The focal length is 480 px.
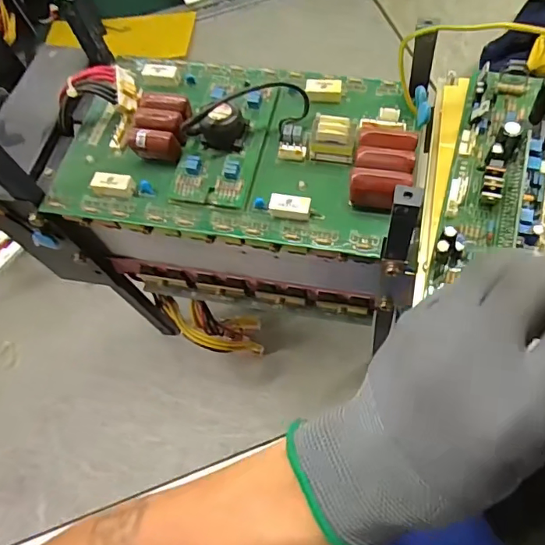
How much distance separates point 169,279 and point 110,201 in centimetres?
9.8

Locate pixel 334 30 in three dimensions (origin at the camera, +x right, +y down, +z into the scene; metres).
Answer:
(0.090, -0.345, 0.683)

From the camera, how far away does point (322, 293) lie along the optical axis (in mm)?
349

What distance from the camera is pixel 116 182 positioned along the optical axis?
28.8cm

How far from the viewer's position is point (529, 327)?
161 millimetres

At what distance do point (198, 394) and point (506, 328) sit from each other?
1.222 ft

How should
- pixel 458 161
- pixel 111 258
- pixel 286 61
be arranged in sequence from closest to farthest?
pixel 458 161, pixel 111 258, pixel 286 61

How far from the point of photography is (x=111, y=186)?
289 millimetres

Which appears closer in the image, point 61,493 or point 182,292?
point 182,292

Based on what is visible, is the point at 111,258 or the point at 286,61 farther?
the point at 286,61

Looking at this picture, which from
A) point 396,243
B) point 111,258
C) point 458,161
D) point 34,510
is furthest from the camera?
point 34,510

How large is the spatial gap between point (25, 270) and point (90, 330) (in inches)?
4.93

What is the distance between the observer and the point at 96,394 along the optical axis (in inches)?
19.32

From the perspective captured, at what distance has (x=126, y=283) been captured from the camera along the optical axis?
0.409 metres

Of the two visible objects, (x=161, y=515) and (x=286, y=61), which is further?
(x=286, y=61)

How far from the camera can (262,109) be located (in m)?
0.307

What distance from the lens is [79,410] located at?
488 millimetres

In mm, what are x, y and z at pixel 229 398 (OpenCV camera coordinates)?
(-41, 124, 480)

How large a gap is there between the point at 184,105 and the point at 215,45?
1.482ft

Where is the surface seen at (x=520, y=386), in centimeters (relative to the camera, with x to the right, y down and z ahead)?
(8.4, 3.8, 15.5)

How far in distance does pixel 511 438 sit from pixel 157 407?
0.392 m

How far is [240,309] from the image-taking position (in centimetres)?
50.2

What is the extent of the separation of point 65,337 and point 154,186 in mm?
297
